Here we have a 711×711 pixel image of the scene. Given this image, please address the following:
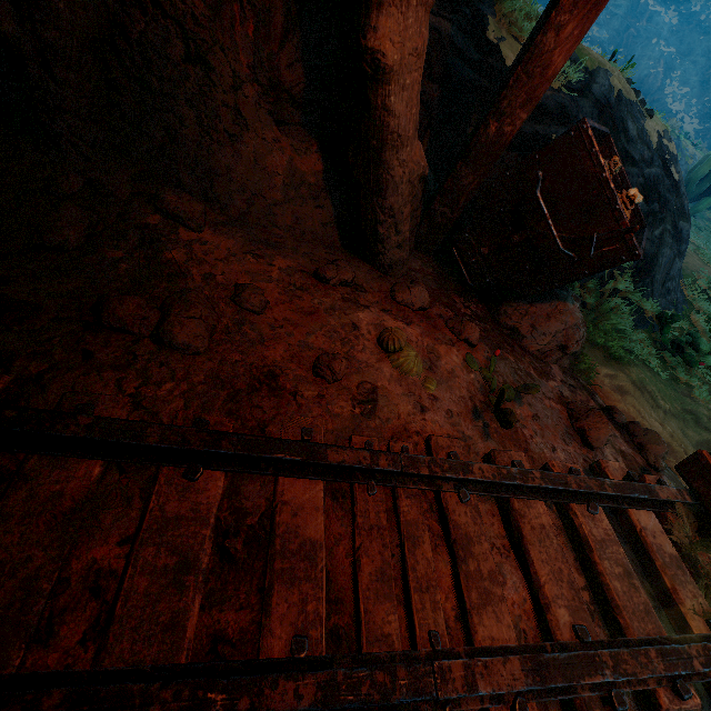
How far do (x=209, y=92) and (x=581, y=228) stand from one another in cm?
261

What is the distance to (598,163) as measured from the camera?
238 centimetres

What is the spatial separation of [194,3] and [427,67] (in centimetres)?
199

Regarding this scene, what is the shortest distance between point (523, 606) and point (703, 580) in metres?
1.14

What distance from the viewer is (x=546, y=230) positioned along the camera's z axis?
106 inches

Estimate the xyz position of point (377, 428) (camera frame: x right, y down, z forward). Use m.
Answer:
(0.11, 0.37, 1.83)

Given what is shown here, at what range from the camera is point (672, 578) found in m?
1.81

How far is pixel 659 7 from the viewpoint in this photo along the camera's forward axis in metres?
35.3

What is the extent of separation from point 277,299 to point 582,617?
209cm

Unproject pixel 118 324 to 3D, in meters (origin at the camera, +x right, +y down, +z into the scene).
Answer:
(-1.04, -0.13, 1.56)

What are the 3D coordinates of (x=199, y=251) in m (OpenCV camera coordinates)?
(-0.90, -0.60, 2.06)

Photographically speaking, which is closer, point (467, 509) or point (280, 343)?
point (467, 509)

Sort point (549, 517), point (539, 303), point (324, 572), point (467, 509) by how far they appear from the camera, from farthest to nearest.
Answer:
point (539, 303), point (549, 517), point (467, 509), point (324, 572)

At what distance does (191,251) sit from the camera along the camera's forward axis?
206cm

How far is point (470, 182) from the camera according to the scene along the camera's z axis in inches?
109

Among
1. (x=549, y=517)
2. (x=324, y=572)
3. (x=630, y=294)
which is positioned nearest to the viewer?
(x=324, y=572)

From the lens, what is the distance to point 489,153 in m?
2.61

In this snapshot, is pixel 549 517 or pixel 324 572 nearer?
pixel 324 572

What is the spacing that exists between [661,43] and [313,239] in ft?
170

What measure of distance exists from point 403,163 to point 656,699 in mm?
2832

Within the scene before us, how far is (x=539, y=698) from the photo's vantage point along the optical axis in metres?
1.24

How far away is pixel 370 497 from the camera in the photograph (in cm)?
152

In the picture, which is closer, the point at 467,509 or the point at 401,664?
the point at 401,664
